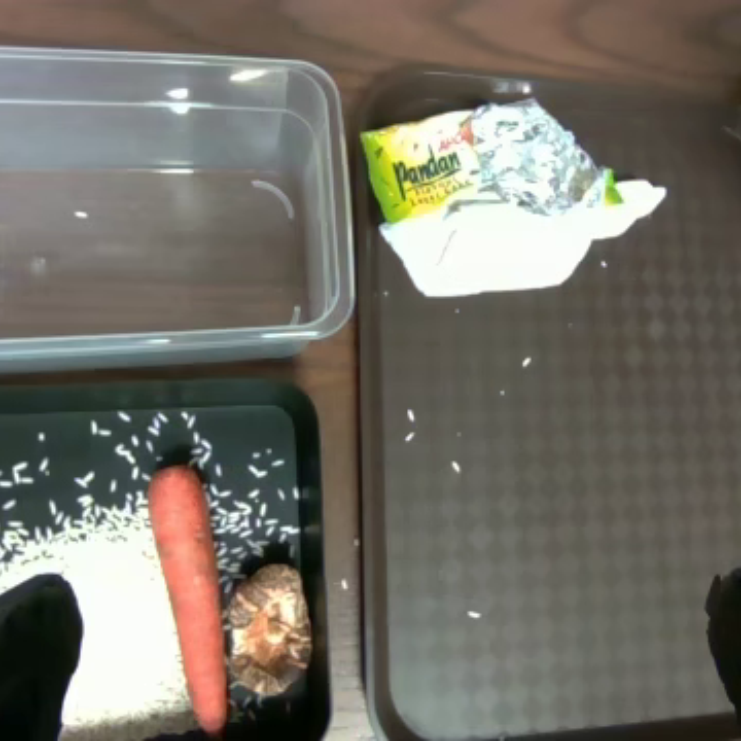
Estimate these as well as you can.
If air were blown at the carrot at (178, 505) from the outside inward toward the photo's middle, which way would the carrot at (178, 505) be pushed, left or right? Right
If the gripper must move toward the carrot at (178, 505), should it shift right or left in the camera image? Left
